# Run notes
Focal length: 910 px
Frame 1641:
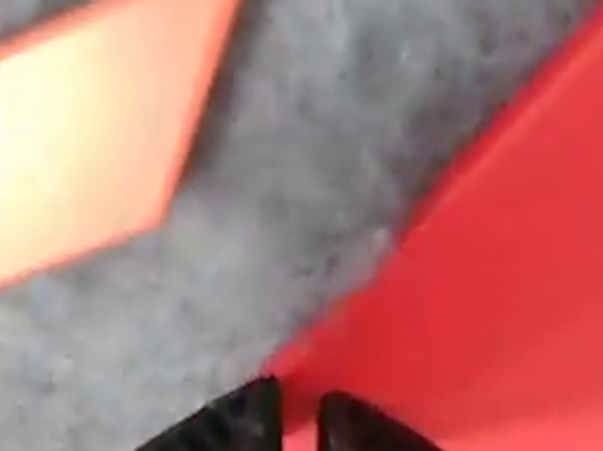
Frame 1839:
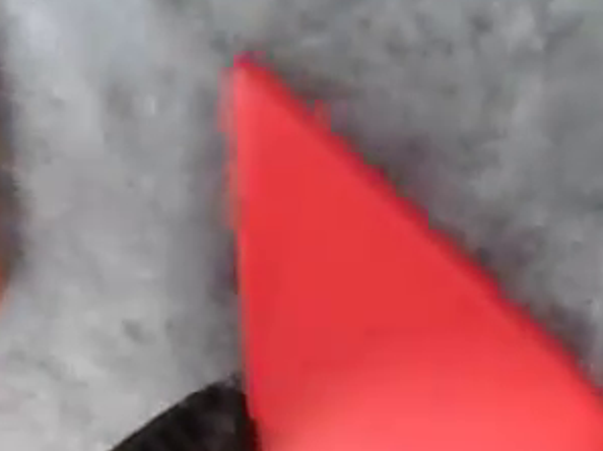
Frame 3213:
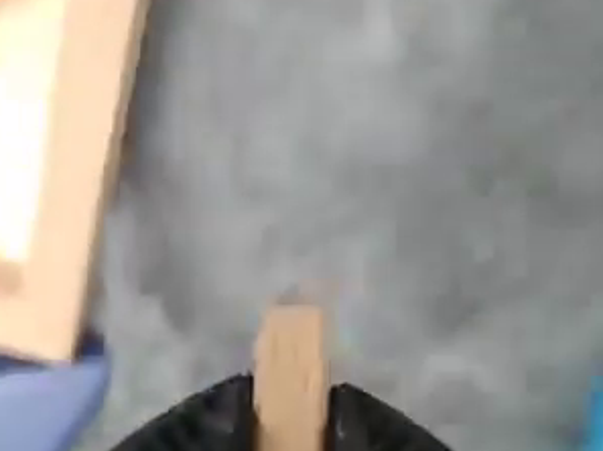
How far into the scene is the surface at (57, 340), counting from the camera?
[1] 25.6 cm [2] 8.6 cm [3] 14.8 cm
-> 3
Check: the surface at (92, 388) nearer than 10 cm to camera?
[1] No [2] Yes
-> 1
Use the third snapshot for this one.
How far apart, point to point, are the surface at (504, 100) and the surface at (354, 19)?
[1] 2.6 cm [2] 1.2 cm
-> 1
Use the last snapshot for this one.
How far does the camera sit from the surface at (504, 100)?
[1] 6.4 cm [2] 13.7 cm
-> 2
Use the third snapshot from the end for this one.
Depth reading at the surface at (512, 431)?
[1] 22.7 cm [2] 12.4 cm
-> 2
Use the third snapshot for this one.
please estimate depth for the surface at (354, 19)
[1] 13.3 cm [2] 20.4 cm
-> 1
